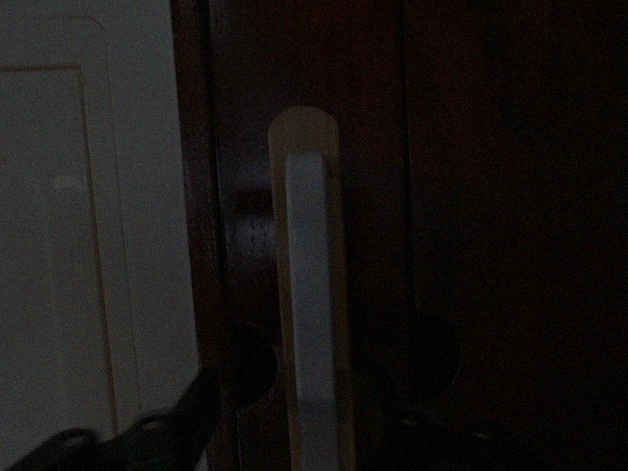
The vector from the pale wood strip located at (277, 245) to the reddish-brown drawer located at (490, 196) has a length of 9.1 cm.
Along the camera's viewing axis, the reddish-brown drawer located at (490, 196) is 15.7 cm out.
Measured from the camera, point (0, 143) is 15.9 cm away.
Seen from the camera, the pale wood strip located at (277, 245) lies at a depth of 15.8 cm.
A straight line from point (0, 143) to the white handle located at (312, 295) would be 14.7 cm long.
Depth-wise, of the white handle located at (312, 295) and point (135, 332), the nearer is the white handle located at (312, 295).
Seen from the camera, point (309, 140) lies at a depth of 15.3 cm.
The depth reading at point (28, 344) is 17.0 cm.
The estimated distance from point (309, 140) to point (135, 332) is 11.3 cm.
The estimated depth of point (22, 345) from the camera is 17.0 cm.
